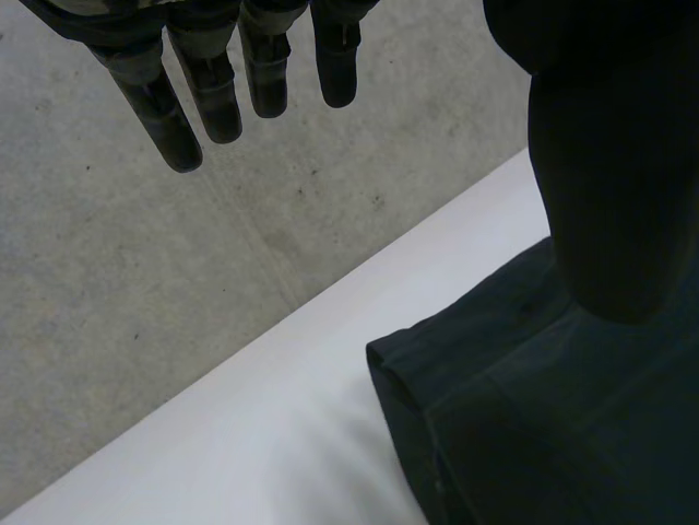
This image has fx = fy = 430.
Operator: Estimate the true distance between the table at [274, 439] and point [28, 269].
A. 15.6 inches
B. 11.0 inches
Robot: A. 15.6 inches
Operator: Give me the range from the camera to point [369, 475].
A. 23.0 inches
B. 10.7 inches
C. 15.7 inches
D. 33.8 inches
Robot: B. 10.7 inches
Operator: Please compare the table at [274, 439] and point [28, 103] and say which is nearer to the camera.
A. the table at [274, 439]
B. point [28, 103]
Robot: A. the table at [274, 439]
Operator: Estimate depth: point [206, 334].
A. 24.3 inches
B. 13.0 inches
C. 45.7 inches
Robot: A. 24.3 inches
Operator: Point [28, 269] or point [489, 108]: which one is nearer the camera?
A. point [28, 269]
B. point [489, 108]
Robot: A. point [28, 269]
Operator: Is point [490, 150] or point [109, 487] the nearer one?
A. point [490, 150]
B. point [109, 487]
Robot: B. point [109, 487]
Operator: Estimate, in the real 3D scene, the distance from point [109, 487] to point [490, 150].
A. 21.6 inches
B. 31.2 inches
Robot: B. 31.2 inches
